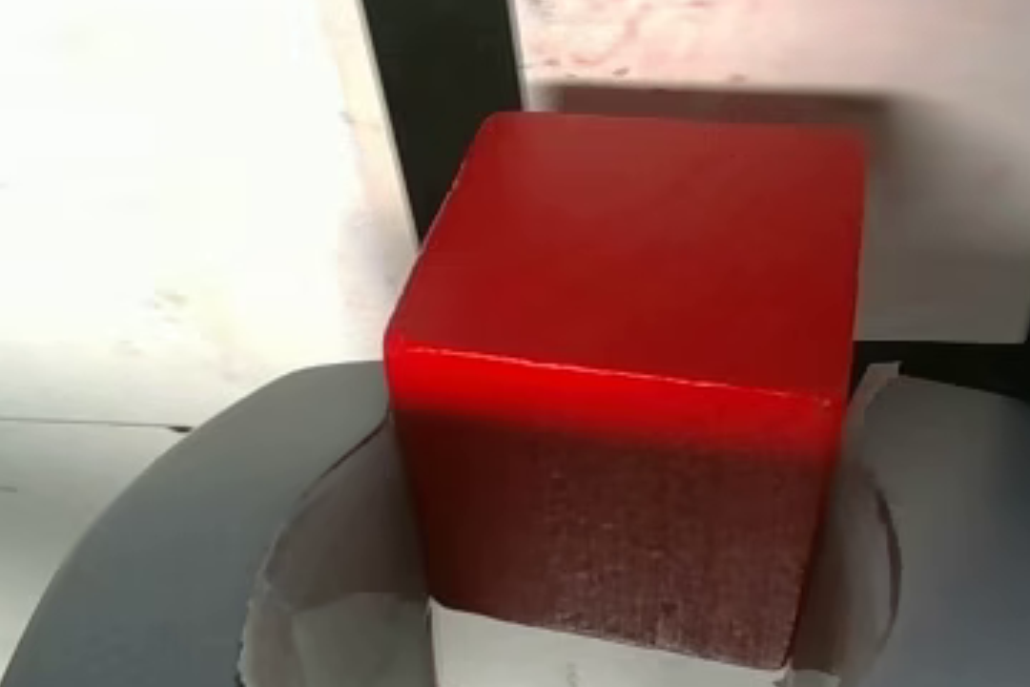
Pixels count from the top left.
Q1. Would you mind estimating how wide the red cube is? [centimetres] Leave out the unit.
A1. 3.9

Q2. What is the distance between the camera and the red cube? [centimetres] Leave out the unit.
A2. 9.7

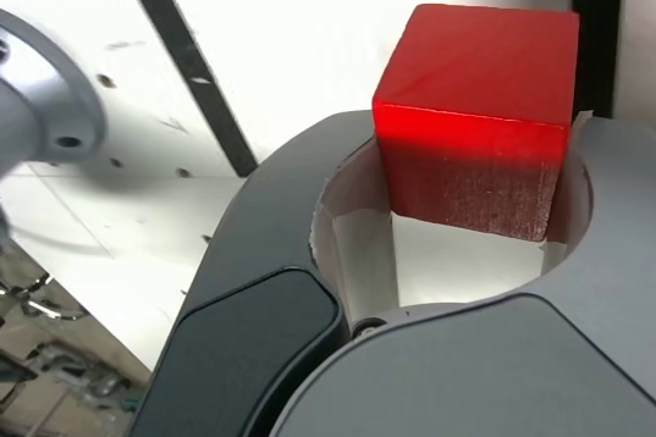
Q3. What is the distance between the camera and the red cube? [centimetres] Leave out the unit.
A3. 9.6

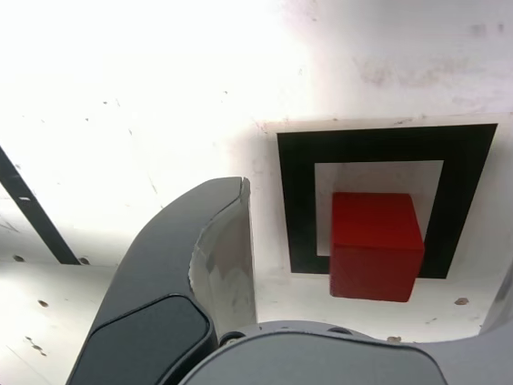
Q4. What is the distance between the camera and the red cube? [centimetres] Leave out the unit.
A4. 16.5

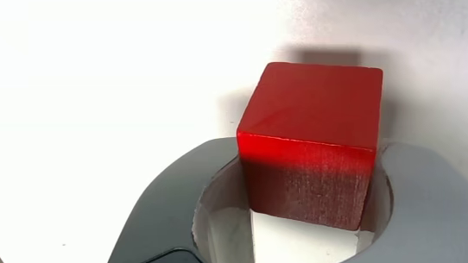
Q5. What is the distance between the camera and the red cube? [centimetres] Leave out the unit.
A5. 9.6

